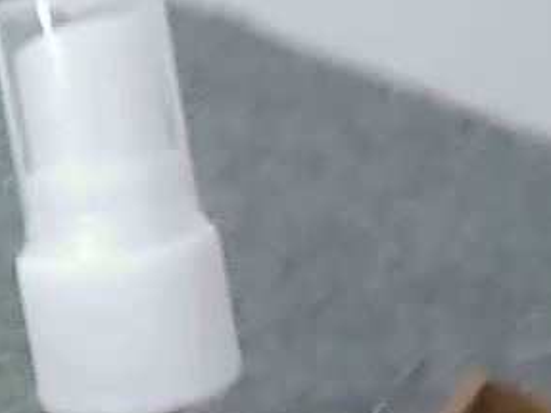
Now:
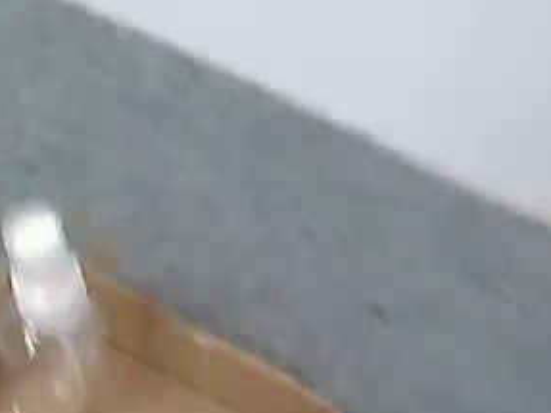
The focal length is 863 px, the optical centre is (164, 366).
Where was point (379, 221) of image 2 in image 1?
out of view
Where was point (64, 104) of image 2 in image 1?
[418, 189]
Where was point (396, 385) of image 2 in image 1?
out of view
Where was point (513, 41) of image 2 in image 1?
out of view
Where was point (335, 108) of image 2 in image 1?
out of view
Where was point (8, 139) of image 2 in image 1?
[353, 225]
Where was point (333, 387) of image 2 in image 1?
out of view
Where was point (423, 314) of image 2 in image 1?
out of view
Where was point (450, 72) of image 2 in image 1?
out of view
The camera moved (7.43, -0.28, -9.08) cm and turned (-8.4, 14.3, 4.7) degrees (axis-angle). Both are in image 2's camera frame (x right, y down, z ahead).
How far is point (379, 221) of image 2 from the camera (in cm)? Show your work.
Same point in image 1: out of view, so can't triangulate
Depth ≈ 57.0 cm
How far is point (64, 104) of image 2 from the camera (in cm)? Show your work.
Same point in image 1: (418, 189)
Lens distortion: small
Corrected for the turn = (418, 189) rotated by (8.4, -14.3, -4.7) degrees = (181, 50)
Shift in x = 181 − 64 = 117 px
Pixels from centre = 181 − 164 = 17 px
Depth = (focal length × move right − pixels from centre × move ahead) ÷ shift = (863 × 7.43 − 17 × (-9.08)) ÷ 117 = (6412.09 − (-154.36)) ÷ 117 = 6566.45 ÷ 117 = 56.1 cm
